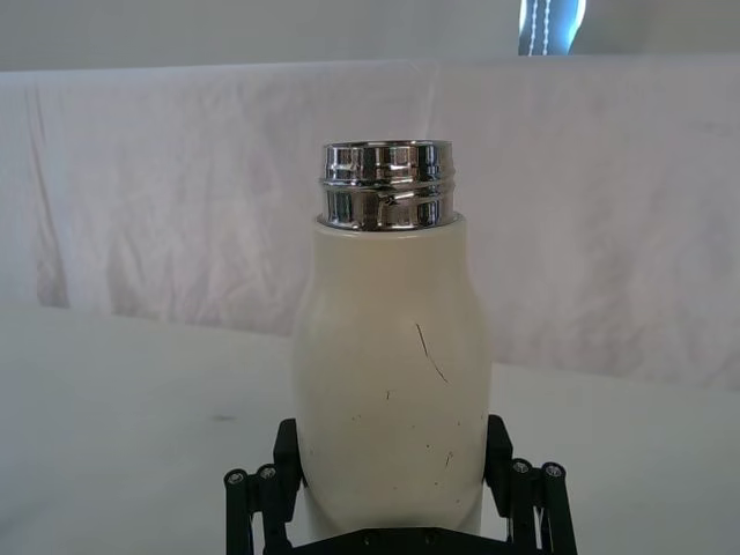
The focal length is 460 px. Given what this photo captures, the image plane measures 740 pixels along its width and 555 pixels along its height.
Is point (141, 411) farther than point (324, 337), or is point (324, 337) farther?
point (141, 411)

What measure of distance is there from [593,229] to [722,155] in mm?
130

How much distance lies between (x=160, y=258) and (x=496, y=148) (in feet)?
1.527

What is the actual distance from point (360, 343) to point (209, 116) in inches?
20.26

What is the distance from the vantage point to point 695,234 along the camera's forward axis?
18.06 inches

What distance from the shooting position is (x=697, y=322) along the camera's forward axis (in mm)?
481

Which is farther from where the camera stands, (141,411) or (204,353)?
(204,353)

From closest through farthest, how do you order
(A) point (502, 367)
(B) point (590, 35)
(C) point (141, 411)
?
(C) point (141, 411) < (A) point (502, 367) < (B) point (590, 35)

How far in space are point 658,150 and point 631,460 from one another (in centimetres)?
29.8

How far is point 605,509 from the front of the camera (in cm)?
29.3

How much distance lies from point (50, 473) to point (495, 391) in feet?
1.199

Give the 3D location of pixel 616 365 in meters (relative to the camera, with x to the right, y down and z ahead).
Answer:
(0.276, 0.093, 0.515)

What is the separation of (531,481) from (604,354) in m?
0.424

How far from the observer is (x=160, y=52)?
0.824 metres

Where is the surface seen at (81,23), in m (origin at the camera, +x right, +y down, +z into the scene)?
(-0.548, -0.490, 0.846)

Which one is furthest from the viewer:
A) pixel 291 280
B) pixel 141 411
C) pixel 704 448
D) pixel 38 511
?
pixel 291 280

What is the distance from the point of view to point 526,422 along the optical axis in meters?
0.385

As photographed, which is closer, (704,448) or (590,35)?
(704,448)

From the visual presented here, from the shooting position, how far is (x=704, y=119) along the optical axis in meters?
0.430

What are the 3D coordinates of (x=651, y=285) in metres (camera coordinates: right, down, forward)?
(0.296, 0.000, 0.482)

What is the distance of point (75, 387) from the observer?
432mm

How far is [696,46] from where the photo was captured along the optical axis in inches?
24.85

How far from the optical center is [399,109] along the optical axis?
19.31 inches
